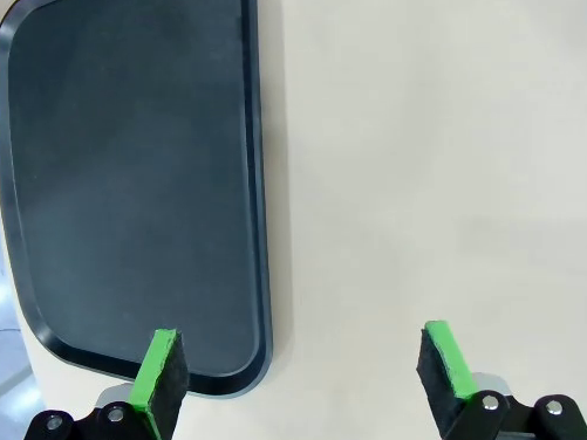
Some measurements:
Estimate the camera's range to the tabletop at [456, 165]. Tell me briefly.
Its depth is about 24.6 cm.

Looking at this photo, what's the depth of pixel [16, 105]? Tell me briefly.
32.0 cm, roughly.

Say how far the tabletop at [456, 165] is from pixel [16, 105]. Tell me briefly.
I get 36.7 cm.

